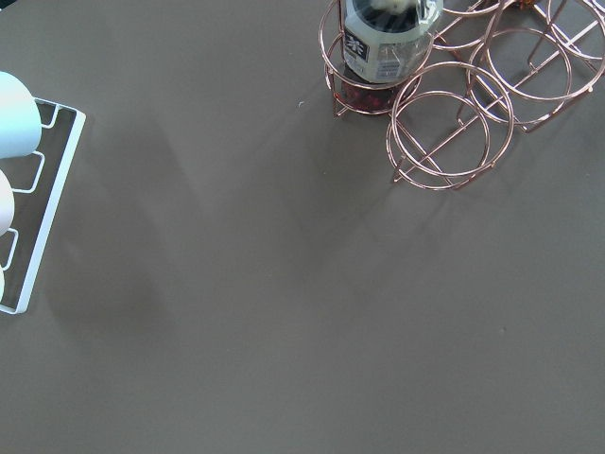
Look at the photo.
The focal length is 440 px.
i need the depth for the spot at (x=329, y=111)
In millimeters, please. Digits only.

452

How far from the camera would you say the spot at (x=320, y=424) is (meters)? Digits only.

0.430

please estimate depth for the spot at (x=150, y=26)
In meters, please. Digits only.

0.481

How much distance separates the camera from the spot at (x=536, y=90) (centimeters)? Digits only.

42.9

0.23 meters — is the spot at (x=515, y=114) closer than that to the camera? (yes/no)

No

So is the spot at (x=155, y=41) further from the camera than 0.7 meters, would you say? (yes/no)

No

